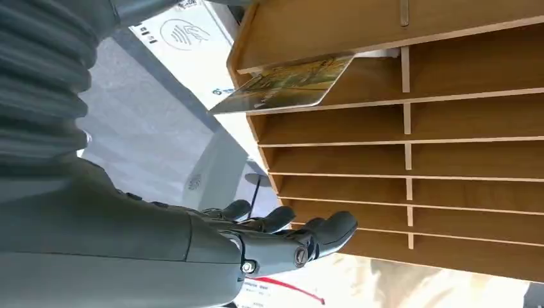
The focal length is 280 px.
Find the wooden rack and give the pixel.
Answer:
(410,122)

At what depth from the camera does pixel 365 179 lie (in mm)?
209

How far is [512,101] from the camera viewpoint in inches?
5.81

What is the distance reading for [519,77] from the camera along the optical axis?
127mm

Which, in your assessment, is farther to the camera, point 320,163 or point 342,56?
point 320,163

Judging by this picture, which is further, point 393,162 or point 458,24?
point 393,162

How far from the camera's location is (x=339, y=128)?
0.183 meters

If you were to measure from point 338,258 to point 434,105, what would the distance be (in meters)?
0.526

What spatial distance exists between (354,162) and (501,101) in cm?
8.7

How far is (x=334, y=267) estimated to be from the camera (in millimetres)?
613

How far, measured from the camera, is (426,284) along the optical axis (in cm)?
61.9

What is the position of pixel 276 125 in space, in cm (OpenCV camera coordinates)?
(0.3, -2.2, 20.4)

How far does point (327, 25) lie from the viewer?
15.4 cm

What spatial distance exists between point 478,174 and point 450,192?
0.027m

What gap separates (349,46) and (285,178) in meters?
0.124

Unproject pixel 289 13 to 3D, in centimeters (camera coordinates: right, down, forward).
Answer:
(1.1, -9.0, 17.5)

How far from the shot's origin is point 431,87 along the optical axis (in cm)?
14.2
